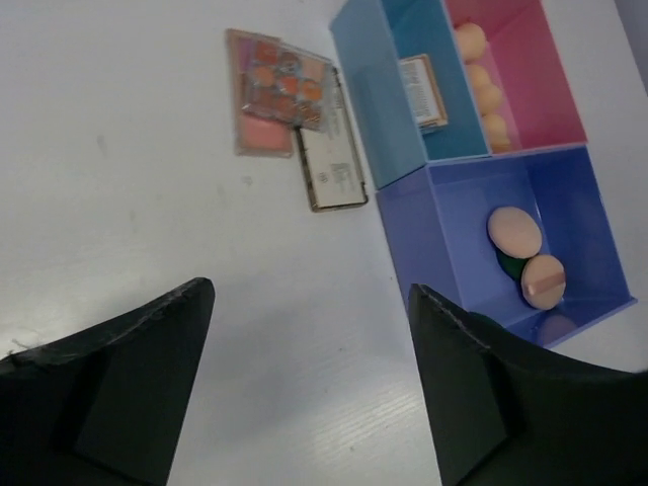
What's the grasp width for the palette at (287,90)?
A. 7.3 cm B. 13.9 cm
A. 7.3 cm
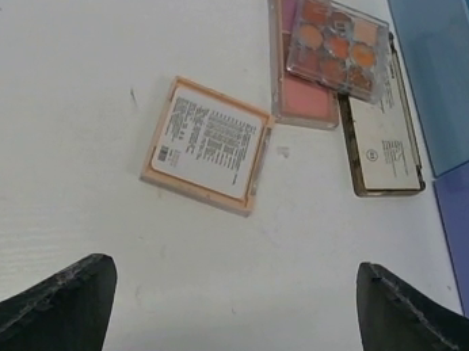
What's the grasp width for the small rectangular palette at (339,45)?
A. 5.0 cm B. 3.5 cm C. 7.3 cm D. 2.4 cm
C. 7.3 cm
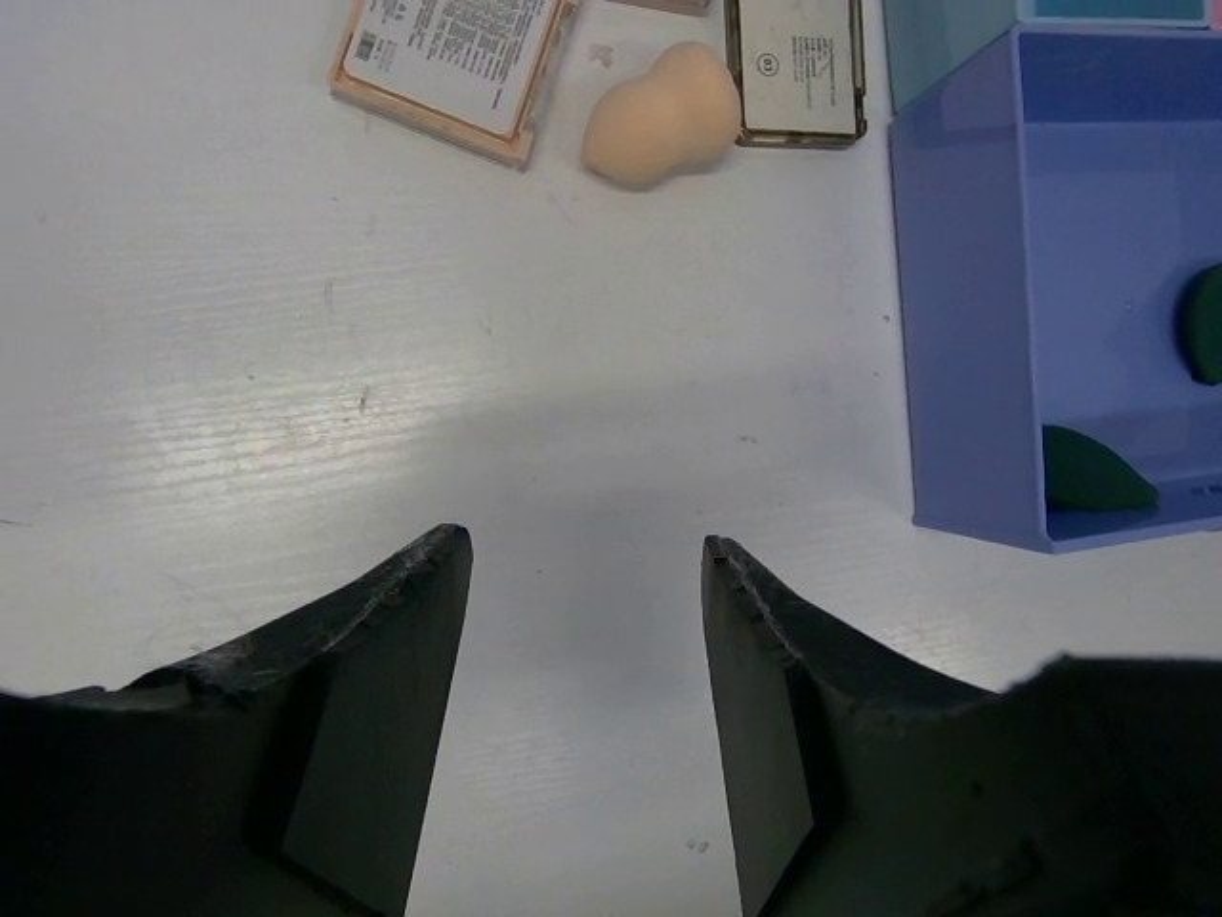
What's the grasp width for the peach egg-shaped sponge at (663,123)?
A. 0.8 cm B. 3.6 cm C. 0.3 cm D. 1.7 cm
B. 3.6 cm
